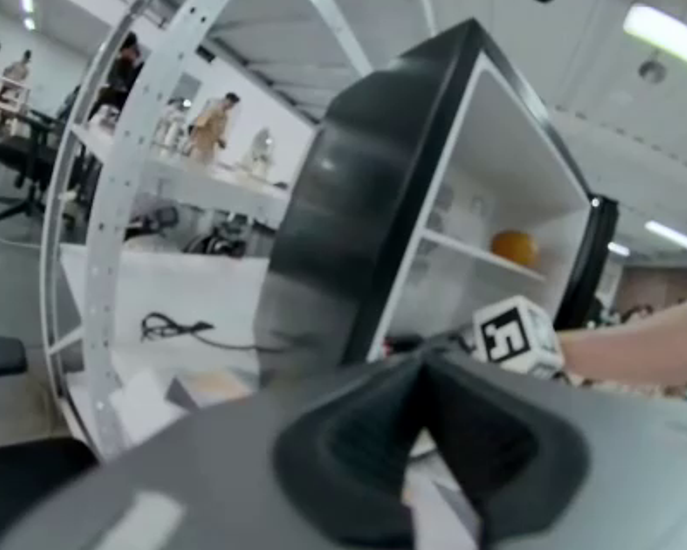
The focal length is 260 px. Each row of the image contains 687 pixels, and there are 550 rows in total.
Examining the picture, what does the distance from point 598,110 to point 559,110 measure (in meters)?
0.432

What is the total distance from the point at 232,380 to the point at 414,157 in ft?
1.313

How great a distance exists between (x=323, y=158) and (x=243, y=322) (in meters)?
0.406

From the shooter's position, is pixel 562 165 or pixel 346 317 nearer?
pixel 346 317

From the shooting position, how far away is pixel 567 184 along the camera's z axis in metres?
0.272

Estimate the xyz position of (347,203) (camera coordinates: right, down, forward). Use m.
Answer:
(0.002, -0.065, 0.235)

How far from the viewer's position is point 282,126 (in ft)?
11.920

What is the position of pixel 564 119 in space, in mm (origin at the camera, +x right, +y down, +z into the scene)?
(2214, -1579, 1703)

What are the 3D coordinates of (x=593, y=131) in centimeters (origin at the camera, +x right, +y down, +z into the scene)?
(248.8, -141.6, 155.7)

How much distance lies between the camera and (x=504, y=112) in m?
0.195

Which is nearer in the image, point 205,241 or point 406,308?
point 406,308

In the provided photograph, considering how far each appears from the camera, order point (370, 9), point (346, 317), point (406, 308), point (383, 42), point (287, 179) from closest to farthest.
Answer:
point (346, 317) → point (406, 308) → point (370, 9) → point (383, 42) → point (287, 179)

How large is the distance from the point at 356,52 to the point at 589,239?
0.660 metres

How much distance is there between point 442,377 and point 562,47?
2.466m

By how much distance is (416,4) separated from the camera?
0.563m

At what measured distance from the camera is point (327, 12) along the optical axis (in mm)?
367

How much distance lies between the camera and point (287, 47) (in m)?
0.580

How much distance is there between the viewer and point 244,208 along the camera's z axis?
0.491 meters

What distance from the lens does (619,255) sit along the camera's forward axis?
2.994 meters

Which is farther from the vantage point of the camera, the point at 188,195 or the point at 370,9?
the point at 370,9

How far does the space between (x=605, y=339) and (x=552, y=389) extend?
27.3 cm

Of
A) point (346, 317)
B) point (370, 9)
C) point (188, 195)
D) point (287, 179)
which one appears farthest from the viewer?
point (287, 179)

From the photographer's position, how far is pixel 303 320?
10.88 inches
